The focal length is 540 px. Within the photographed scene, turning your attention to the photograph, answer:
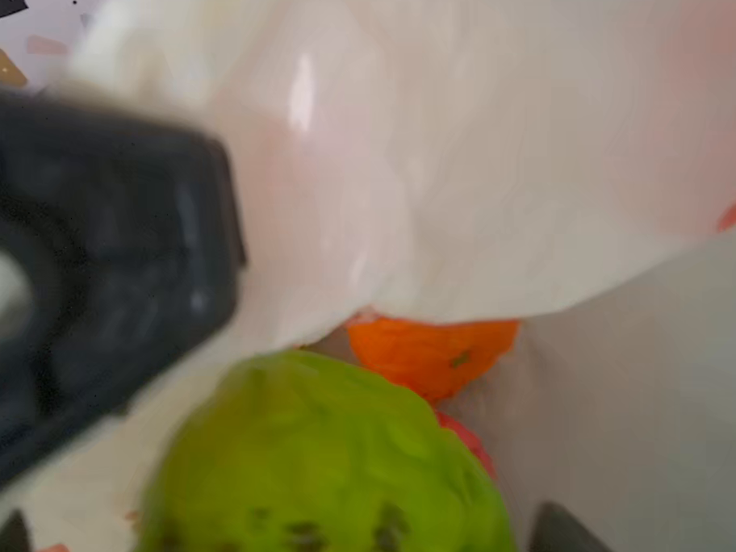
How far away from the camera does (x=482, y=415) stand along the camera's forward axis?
9.75 inches

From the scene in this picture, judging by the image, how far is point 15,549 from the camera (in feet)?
0.276

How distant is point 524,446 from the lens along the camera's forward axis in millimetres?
242

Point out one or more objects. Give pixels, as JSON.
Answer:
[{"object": "orange round fruit", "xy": [432, 355]}, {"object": "green lumpy fruit", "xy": [332, 523]}]

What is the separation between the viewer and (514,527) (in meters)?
0.231
